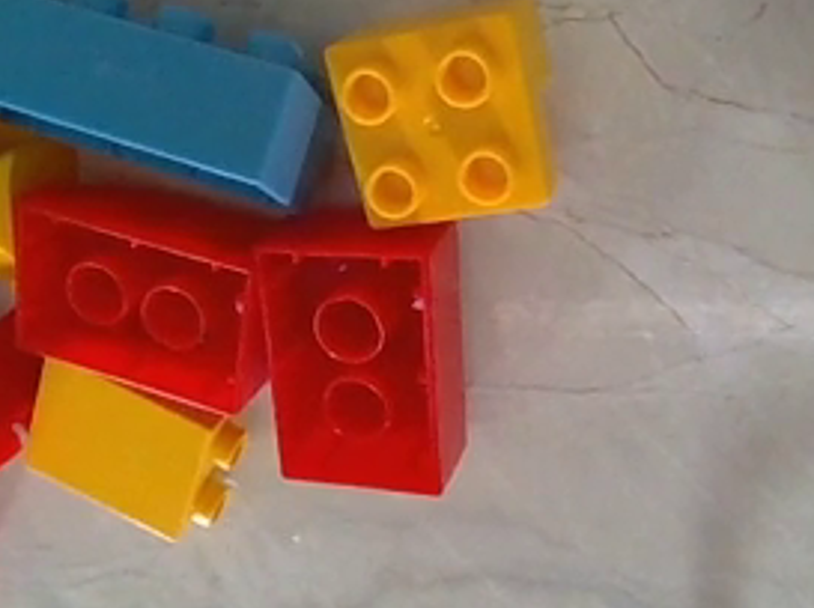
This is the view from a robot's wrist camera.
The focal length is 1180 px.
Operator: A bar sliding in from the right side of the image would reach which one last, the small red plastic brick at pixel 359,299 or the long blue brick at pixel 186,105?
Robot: the long blue brick
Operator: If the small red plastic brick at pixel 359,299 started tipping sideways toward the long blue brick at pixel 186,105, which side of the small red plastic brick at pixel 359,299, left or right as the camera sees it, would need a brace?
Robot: left
